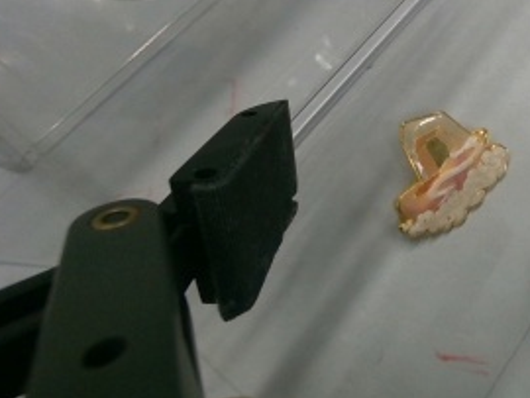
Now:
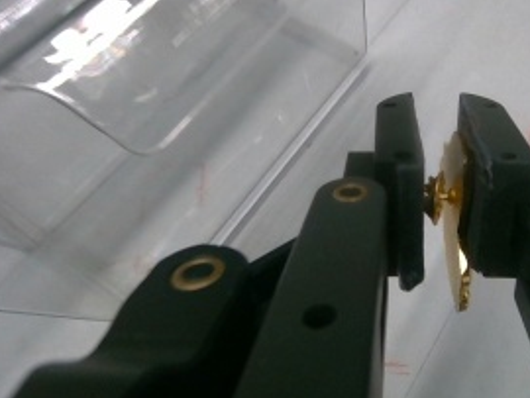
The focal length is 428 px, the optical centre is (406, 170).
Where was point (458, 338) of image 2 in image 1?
out of view
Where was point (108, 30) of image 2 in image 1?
out of view
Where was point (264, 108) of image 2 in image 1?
[313, 16]
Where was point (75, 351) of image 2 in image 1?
hidden
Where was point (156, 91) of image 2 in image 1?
out of view
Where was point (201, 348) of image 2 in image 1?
on the gripper
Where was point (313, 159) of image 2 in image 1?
[373, 85]
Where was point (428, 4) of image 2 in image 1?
out of view
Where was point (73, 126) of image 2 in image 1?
[79, 23]
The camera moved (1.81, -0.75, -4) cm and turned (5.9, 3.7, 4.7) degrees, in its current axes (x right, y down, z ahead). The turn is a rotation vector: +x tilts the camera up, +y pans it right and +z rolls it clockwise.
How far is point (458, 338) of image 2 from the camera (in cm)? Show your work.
Match in image 1: out of view, so can't triangulate
Depth by eye ≈ 14.9 cm
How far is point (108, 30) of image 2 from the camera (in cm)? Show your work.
Match in image 1: out of view, so can't triangulate
Depth by eye ≈ 20.8 cm
